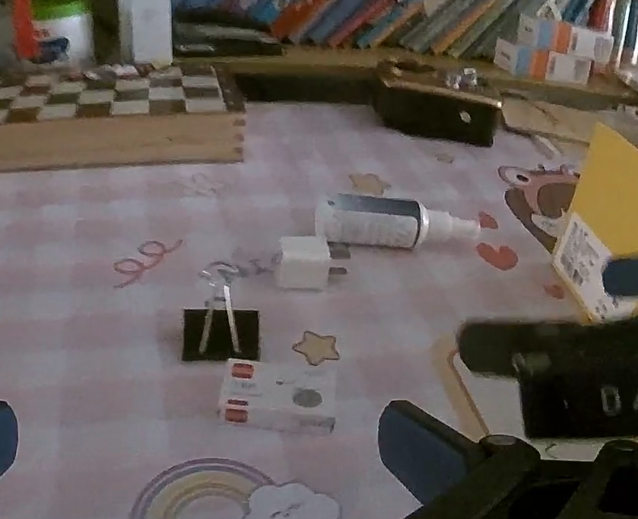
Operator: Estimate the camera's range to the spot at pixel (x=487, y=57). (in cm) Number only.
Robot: 73.3
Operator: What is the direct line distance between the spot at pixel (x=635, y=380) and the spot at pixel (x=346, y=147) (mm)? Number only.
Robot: 446
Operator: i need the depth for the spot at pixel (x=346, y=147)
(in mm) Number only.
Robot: 531
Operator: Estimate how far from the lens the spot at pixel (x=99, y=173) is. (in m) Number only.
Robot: 0.440
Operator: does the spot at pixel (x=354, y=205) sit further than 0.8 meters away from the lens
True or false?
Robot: False.
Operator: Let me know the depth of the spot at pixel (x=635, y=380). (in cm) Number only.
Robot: 10.7
